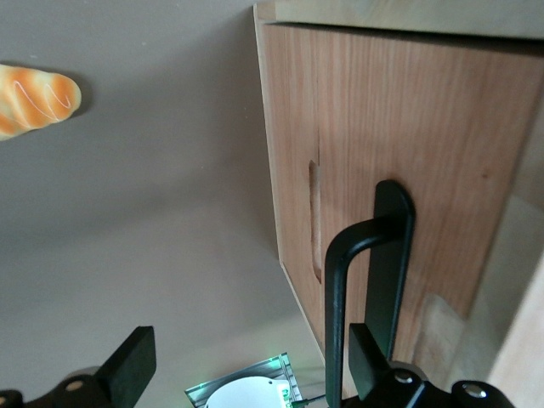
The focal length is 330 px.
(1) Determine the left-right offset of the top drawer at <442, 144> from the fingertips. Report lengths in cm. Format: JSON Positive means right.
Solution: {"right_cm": 7.2}
